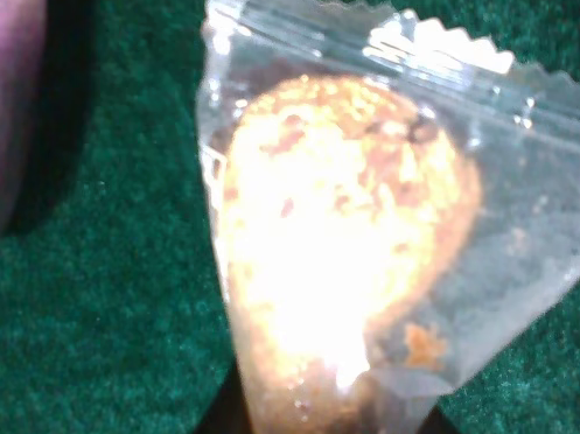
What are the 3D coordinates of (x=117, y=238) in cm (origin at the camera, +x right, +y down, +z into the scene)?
(-7.0, 0.9, 28.5)

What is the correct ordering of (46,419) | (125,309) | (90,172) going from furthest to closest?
(125,309) > (90,172) > (46,419)

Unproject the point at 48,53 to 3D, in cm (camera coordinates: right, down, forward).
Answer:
(-8.7, -5.9, 25.6)

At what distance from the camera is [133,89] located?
0.849 feet

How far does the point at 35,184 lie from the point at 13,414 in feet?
0.647

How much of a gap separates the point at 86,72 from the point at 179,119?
1.45 inches

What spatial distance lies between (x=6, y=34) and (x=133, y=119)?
5.5cm

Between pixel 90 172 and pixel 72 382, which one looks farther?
pixel 72 382

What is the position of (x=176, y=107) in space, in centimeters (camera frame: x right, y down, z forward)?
(-4.2, -4.0, 26.0)

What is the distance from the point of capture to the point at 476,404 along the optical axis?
0.305 meters

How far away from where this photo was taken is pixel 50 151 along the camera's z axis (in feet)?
0.890

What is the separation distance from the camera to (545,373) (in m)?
0.296

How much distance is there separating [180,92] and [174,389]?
0.135m

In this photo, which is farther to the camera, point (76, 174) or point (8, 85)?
point (76, 174)

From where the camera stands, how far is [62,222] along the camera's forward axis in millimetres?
284

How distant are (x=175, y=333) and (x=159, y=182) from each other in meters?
0.070

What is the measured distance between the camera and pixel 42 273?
294 millimetres

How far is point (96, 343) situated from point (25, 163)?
9.1cm

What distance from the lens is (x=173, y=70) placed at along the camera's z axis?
25.5 centimetres

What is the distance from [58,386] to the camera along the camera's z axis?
0.110 metres

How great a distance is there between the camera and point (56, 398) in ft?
0.357

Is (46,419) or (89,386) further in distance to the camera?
(89,386)

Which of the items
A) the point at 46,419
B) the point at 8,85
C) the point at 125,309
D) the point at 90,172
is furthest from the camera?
the point at 125,309
